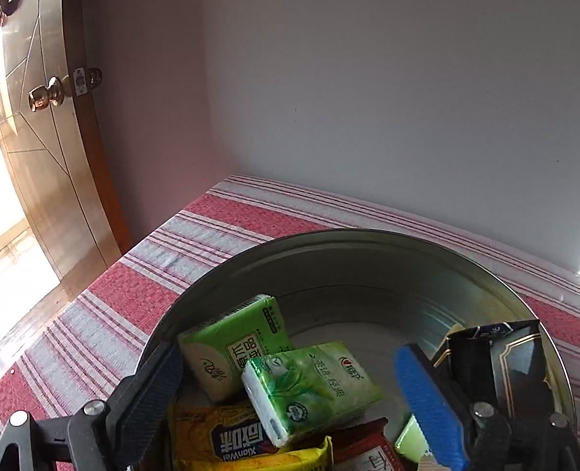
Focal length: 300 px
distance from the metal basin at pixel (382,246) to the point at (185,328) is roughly 6.4 in
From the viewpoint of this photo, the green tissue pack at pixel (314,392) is 5.8 in away.
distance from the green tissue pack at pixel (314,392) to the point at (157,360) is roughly 3.7 in
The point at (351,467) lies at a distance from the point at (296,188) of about 15.1 in.
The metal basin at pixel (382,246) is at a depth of 9.2 in.
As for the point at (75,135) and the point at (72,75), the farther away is the point at (75,135).
